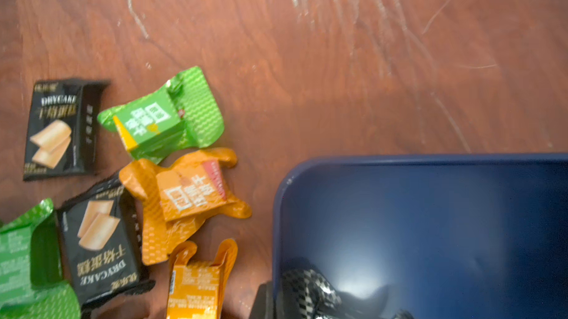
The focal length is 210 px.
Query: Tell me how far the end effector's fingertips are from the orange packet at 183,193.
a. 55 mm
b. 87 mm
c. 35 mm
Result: b. 87 mm
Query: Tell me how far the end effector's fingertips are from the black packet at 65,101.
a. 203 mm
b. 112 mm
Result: a. 203 mm
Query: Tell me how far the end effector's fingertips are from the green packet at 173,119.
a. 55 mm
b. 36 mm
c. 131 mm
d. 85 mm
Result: c. 131 mm
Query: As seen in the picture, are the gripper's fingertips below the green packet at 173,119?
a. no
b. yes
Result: b. yes
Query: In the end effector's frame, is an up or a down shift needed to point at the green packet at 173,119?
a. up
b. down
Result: a. up
